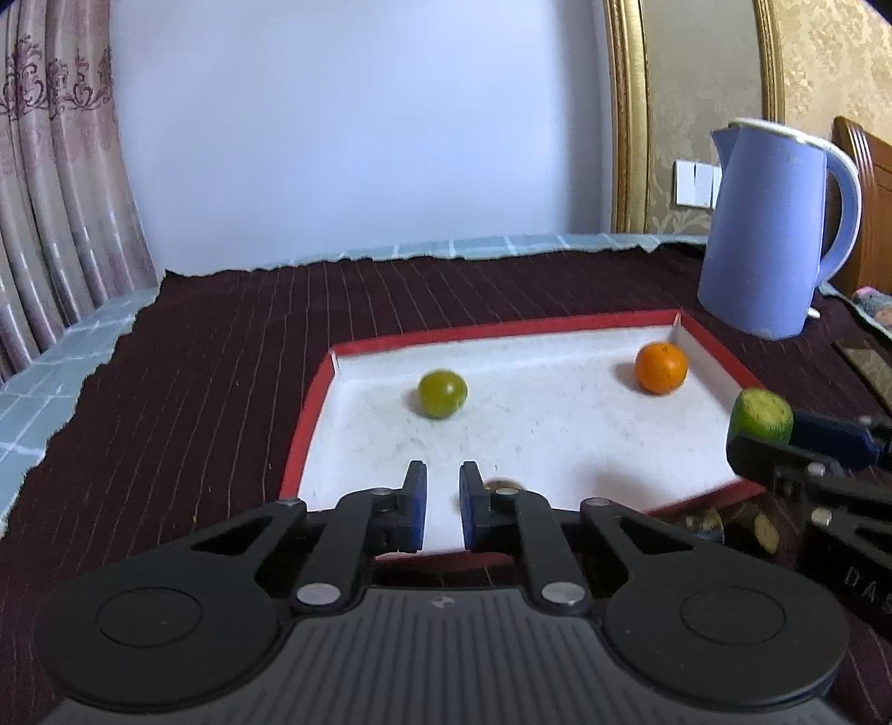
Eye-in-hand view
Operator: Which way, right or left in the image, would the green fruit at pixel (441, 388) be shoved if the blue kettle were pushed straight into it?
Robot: Left
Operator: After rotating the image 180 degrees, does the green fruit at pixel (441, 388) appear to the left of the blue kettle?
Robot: No
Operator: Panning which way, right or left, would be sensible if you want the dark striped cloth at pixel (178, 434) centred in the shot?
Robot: Left
